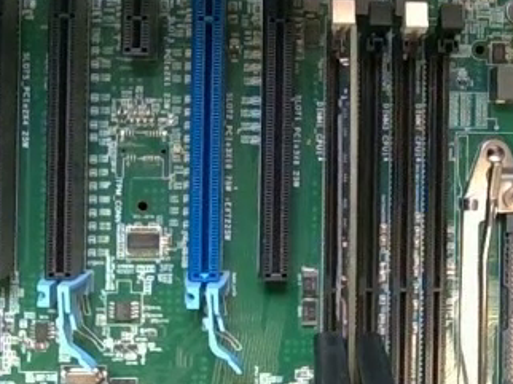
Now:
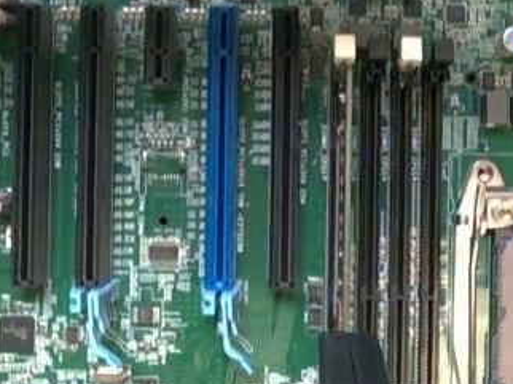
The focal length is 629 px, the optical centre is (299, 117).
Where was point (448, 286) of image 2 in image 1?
[455, 276]
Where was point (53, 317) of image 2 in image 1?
[20, 313]
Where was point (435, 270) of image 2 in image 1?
[441, 259]
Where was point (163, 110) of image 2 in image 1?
[142, 85]
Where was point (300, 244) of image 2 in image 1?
[293, 231]
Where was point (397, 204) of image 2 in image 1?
[400, 188]
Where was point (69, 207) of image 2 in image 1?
[38, 191]
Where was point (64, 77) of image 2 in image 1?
[32, 47]
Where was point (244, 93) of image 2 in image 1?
[232, 65]
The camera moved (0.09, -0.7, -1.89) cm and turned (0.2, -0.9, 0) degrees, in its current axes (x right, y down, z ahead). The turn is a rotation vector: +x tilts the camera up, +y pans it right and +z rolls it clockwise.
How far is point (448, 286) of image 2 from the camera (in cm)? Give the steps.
Match in image 1: (455, 276)
Lens distortion: small
With the camera's turn undone = (455, 276) rotated by (-0.2, 0.9, 0) degrees = (466, 279)
Disparity in x = 466 − 448 = 18 px
Pixels from centre = 466 − 299 = 167 px
Depth = (focal length × move right − pixels from centre × move ahead) ÷ disparity = (629 × 0.09 − 167 × (-1.89)) ÷ 18 = (56.61 − (-315.63)) ÷ 18 = 372.24 ÷ 18 = 20.7 cm
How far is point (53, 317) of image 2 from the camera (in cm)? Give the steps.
Match in image 1: (20, 313)
Lens distortion: small
With the camera's turn undone = (20, 313) rotated by (-0.2, 0.9, 0) degrees = (31, 314)
Disparity in x = 31 − 53 = -22 px
Pixels from centre = 31 − 299 = -268 px
Depth = (focal length × move right − pixels from centre × move ahead) ÷ disparity = (629 × 0.09 − (-268) × (-1.89)) ÷ (-22) = (56.61 − 506.52) ÷ (-22) = -449.91 ÷ (-22) = 20.5 cm
